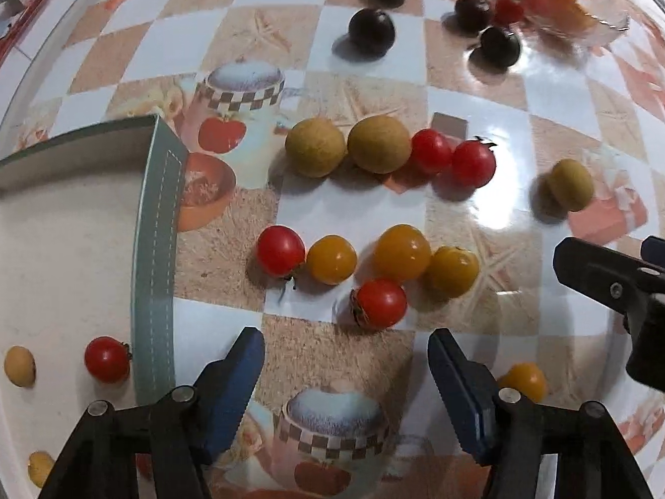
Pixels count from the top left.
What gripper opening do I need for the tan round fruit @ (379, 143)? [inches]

1 in, roughly.

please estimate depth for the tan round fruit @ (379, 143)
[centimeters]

Around 12 cm.

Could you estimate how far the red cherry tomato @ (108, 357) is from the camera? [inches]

Roughly 4 in from the viewpoint.

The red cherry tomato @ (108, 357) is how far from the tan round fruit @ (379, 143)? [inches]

roughly 6 in

